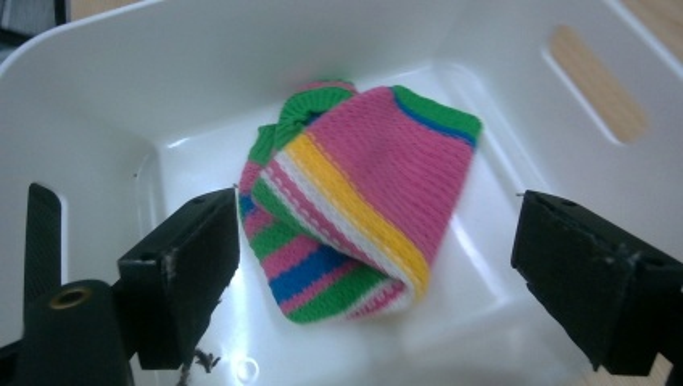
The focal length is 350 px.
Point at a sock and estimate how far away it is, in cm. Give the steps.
Location: (360, 184)
Opposite edges: (328, 111), (437, 249)
Size in the image = √((437 − 328)² + (249 − 111)²) = 176 px
True size ≈ 9.2 cm
Distance = focal length × true size / size in the image = 350 × 9.2 / 176 = 18.3 cm
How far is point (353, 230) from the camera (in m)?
0.165
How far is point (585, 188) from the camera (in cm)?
19.7
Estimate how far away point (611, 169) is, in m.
0.180
